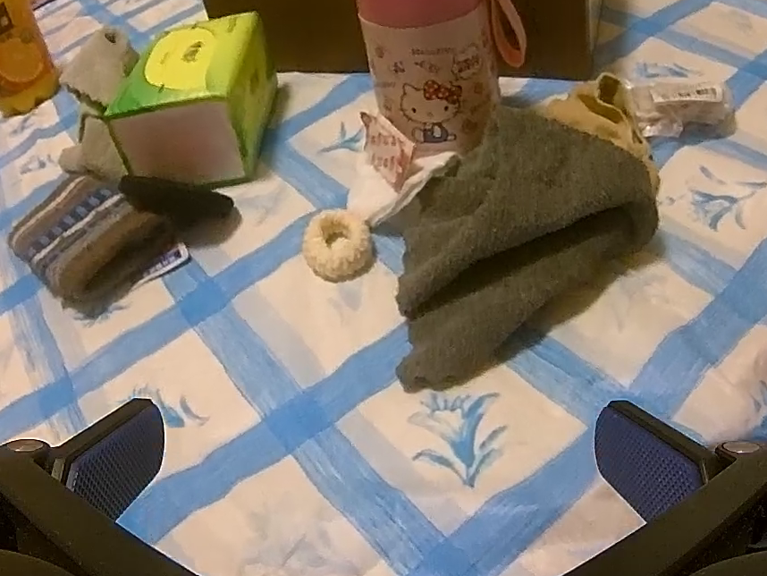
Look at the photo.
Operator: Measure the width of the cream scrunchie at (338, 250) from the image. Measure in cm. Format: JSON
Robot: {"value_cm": 4}
